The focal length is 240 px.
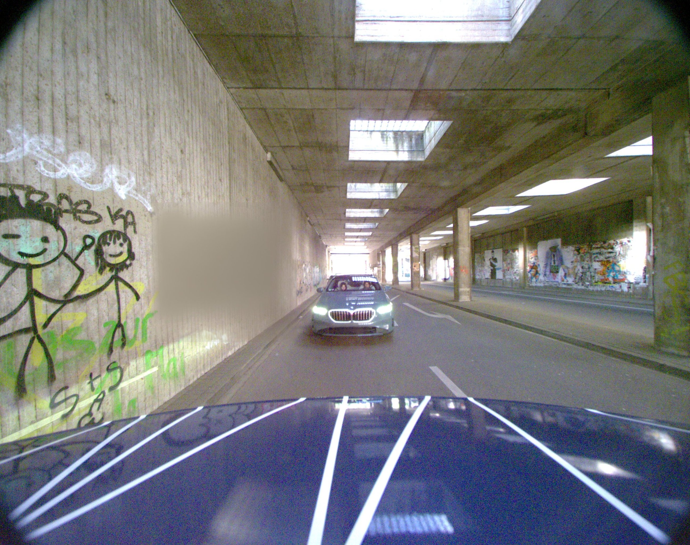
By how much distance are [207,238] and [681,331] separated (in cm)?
723

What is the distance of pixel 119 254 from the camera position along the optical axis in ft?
7.63

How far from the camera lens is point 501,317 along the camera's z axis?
747cm

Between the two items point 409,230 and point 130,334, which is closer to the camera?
point 130,334

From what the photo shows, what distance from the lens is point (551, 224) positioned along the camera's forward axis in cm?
1546

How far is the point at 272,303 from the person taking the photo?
23.4ft

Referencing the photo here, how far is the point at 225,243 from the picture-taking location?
4.38 meters

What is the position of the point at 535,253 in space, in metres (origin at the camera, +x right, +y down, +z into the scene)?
(13.18, -1.52, 16.85)

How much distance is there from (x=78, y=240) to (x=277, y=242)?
6.00 meters

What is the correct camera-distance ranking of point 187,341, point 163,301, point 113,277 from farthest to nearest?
point 187,341
point 163,301
point 113,277

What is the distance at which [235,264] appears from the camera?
4.82 m

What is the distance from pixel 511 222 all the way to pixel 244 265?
1876 cm

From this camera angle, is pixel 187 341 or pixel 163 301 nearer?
pixel 163 301

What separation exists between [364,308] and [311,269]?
11.1 metres

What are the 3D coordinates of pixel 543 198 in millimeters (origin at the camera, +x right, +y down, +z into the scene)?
(9239, -3565, 11322)

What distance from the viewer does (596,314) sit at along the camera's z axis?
8.38 metres

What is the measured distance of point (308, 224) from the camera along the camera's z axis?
14934 mm

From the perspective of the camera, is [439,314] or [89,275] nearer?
[89,275]

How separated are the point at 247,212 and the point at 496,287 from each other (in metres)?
21.6

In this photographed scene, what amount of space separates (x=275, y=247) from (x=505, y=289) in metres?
18.5

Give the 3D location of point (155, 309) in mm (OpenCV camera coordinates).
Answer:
(-2160, 388, 2736)

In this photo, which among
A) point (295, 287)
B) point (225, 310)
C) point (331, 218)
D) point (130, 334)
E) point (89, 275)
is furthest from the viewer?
point (331, 218)

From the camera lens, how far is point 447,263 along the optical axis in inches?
1235
